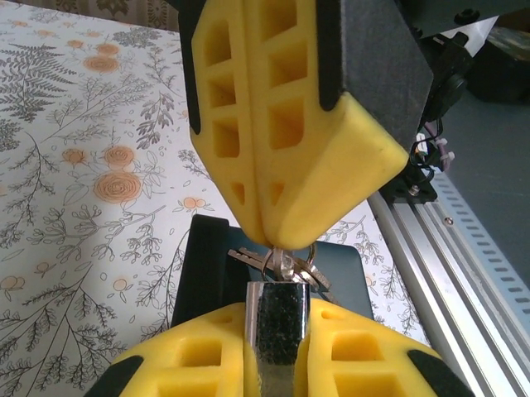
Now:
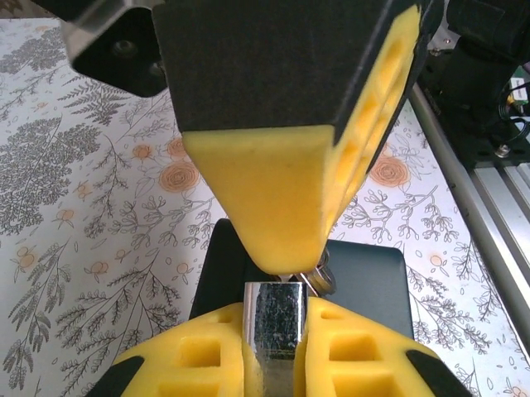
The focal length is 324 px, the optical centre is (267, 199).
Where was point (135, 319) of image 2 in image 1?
[59, 344]
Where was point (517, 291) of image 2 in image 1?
[429, 308]
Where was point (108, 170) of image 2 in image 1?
[29, 172]
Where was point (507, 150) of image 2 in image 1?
[417, 190]
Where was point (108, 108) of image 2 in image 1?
[31, 104]
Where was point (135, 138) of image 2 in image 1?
[65, 140]
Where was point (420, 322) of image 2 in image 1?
hidden
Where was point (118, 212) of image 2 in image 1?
[40, 220]
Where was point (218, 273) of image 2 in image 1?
[208, 276]
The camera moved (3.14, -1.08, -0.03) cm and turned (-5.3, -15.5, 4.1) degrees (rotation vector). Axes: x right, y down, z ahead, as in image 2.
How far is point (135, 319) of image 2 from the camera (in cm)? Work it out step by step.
Match in image 1: (59, 344)
Lens distortion: small
With the camera's turn undone = (59, 344) rotated by (5.3, 15.5, -4.1) degrees = (179, 305)
Shift in x = 179 − 135 = 44 px
Pixels from centre = 179 − 267 = -88 px
Depth = (focal length × move right − pixels from centre × move ahead) ÷ shift = (324 × 3.14 − (-88) × (-0.03)) ÷ 44 = (1017.36 − 2.64) ÷ 44 = 1014.72 ÷ 44 = 23.1 cm
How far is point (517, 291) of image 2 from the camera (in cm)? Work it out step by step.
Match in image 1: (429, 308)
Lens distortion: small
With the camera's turn undone = (429, 308) rotated by (5.3, 15.5, -4.1) degrees = (561, 277)
Shift in x = 561 − 517 = 44 px
Pixels from centre = 561 − 267 = 294 px
Depth = (focal length × move right − pixels from centre × move ahead) ÷ shift = (324 × 3.14 − 294 × (-0.03)) ÷ 44 = (1017.36 − (-8.82)) ÷ 44 = 1026.18 ÷ 44 = 23.3 cm
